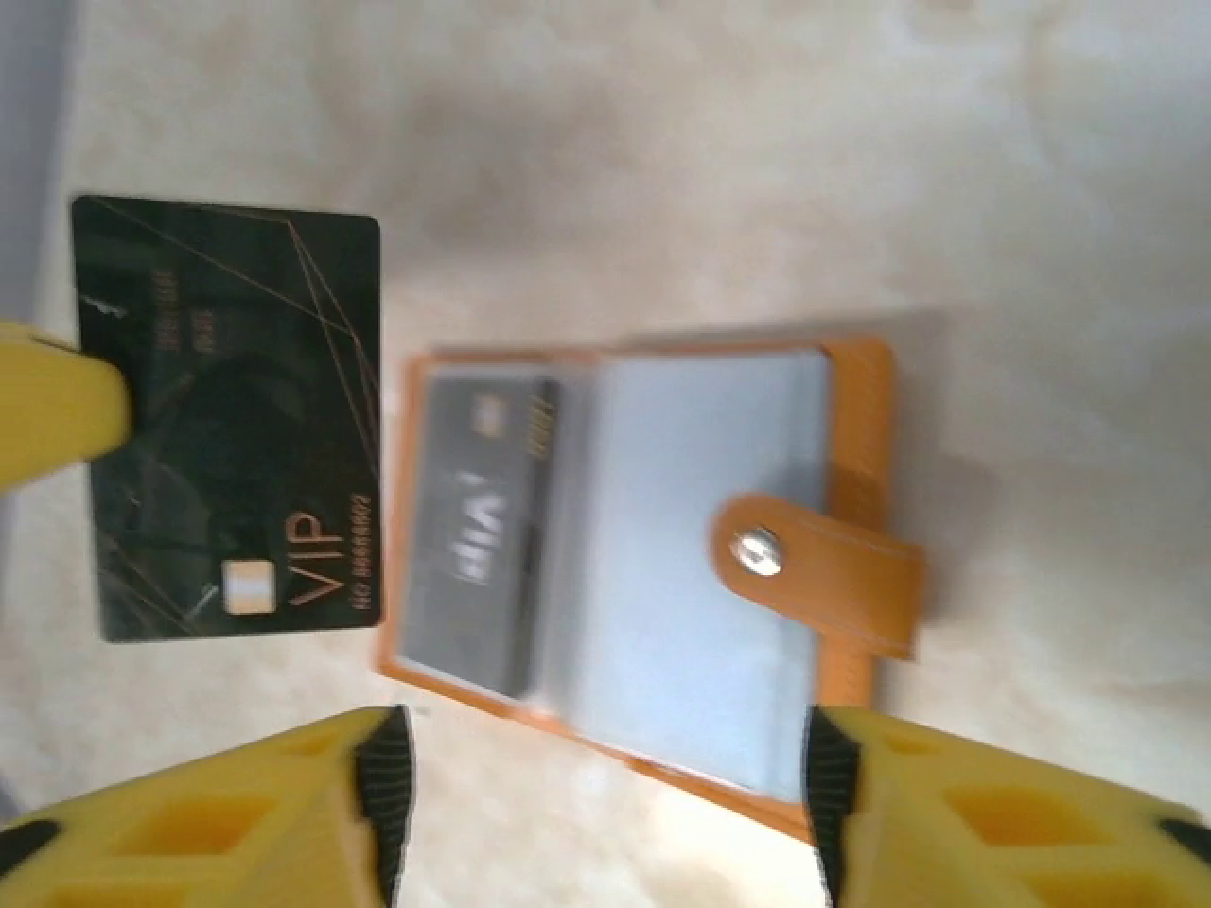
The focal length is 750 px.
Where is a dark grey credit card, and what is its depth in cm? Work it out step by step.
Location: (489, 424)
Endpoints: (461, 679), (495, 373)
Apparent size = sqrt((495 - 461)^2 + (679 - 373)^2) = 308 px
Real size ≈ 8.8 cm
Depth = focal length * real size / apparent size = 750 * 8.8 / 308 = 21.4 cm
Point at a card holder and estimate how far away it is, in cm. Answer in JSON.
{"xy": [625, 634], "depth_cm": 18.2}
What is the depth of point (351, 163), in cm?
28.7
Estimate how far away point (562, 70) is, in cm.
22.3
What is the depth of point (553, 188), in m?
0.22
